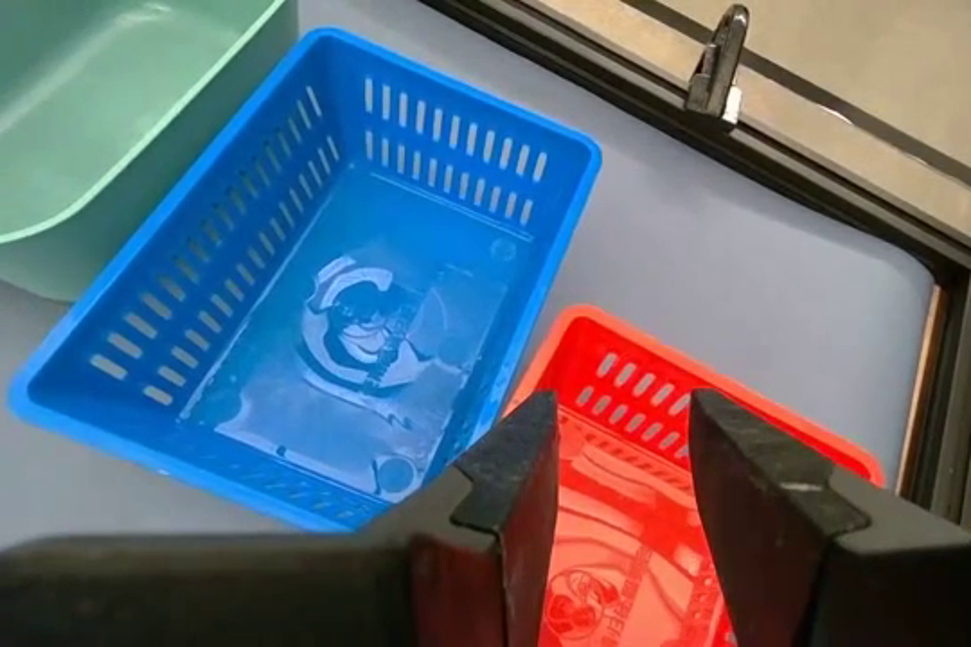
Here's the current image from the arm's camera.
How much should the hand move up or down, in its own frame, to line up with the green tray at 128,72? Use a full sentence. For the arm to point straight at the green tray at 128,72, its up/down shift in the end effector's frame is 6.8 cm up.
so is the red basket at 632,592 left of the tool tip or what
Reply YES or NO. NO.
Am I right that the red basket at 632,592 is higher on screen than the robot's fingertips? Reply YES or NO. NO.
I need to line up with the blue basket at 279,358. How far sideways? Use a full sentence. The arm's lateral step to align the jaws with the blue basket at 279,358 is 11.7 cm to the left.
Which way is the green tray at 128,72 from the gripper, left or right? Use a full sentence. To center on the green tray at 128,72, the arm must translate left.
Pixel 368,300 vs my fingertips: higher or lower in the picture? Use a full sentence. In the picture, pixel 368,300 appears higher than the fingertips.
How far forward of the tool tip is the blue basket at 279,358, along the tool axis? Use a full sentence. The blue basket at 279,358 lies ahead of the gripper tips, along the gripper axis, by 9.7 cm.
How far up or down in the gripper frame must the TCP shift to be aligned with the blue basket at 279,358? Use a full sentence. In the gripper frame, the vertical correction needed to align with the blue basket at 279,358 is 3.1 cm down.
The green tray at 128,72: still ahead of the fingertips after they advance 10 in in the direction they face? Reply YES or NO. NO.
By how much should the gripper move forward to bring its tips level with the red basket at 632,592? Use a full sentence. The gripper's remaining advance to be level with the red basket at 632,592 is 6.2 cm.
